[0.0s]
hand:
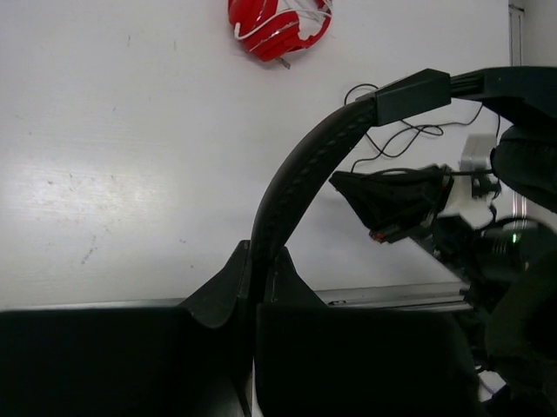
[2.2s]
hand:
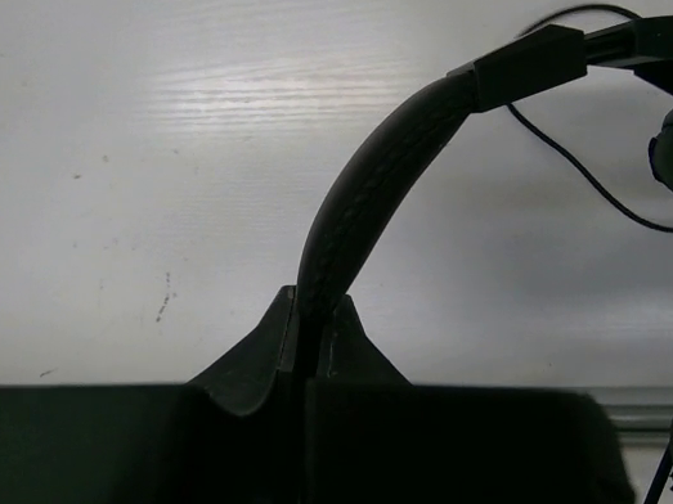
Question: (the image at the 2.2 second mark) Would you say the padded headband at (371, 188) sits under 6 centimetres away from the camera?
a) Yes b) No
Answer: b

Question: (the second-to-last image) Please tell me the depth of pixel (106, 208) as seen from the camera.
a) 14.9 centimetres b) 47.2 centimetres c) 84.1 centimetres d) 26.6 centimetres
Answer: b

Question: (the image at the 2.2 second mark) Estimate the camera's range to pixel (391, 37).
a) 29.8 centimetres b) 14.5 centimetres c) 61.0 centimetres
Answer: a

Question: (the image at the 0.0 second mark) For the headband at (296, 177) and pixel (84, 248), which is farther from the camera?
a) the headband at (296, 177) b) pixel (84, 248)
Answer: b

